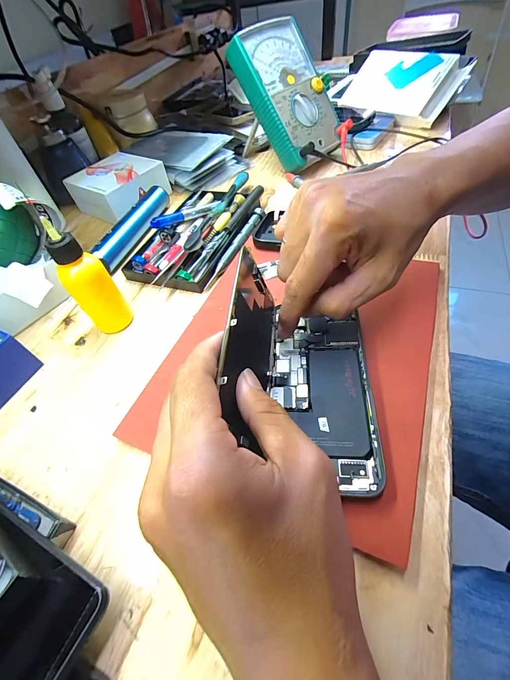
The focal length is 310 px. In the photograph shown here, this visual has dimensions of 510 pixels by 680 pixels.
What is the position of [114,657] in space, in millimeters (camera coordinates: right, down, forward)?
(-69, 155, 149)

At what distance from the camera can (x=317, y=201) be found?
182 millimetres

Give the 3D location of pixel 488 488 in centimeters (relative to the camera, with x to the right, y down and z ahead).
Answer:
(25.8, 16.4, 33.8)

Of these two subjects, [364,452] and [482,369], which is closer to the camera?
[364,452]

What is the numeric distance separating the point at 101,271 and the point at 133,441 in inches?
5.57

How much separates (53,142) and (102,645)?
1.780 ft

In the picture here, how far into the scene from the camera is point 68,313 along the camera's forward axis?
1.028 feet

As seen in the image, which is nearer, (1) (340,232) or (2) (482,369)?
(1) (340,232)

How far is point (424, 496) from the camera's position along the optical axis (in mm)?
175

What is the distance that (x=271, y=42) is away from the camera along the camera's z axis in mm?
397

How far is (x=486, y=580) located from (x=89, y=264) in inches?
17.30

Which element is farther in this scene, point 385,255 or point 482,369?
point 482,369

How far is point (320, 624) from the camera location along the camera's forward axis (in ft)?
0.31

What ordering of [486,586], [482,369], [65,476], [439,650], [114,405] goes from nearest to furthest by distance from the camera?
[439,650], [65,476], [114,405], [486,586], [482,369]

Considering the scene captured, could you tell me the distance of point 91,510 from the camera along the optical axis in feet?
0.64

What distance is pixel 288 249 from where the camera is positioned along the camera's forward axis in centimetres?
20.3

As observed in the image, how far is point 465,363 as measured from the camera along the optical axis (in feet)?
1.17

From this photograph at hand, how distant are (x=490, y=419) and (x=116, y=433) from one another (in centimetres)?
36.5

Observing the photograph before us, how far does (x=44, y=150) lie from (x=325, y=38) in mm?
2137

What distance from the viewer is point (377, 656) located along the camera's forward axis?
13.7 centimetres

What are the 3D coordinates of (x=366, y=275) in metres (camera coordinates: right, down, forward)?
(0.070, -0.040, 0.190)

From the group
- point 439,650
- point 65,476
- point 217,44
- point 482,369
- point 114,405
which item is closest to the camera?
point 439,650

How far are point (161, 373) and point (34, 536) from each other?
0.397 ft
